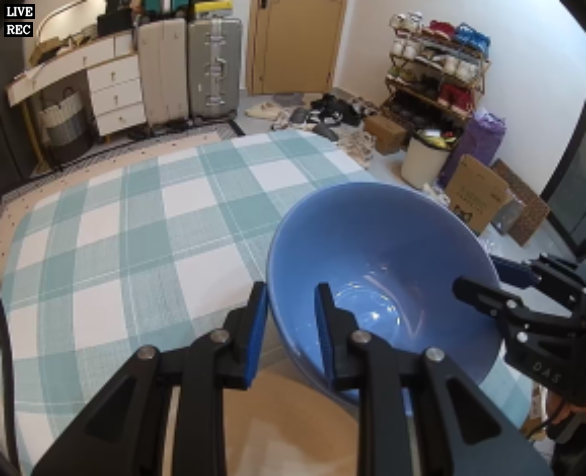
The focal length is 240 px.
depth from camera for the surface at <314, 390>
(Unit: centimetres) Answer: 19 cm
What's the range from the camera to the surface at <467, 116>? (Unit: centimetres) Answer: 126 cm
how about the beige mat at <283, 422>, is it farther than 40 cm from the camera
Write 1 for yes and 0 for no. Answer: 0
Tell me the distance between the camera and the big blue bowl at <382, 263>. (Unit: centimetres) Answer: 23 cm
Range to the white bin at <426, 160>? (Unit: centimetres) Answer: 133 cm
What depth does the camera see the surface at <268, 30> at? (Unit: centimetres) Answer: 184 cm
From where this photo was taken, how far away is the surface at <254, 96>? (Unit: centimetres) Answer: 239 cm
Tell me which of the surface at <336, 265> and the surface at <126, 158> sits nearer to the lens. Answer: the surface at <336, 265>
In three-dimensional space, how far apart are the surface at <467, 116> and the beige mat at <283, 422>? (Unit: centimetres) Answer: 195 cm
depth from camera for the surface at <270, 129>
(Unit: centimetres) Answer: 166 cm
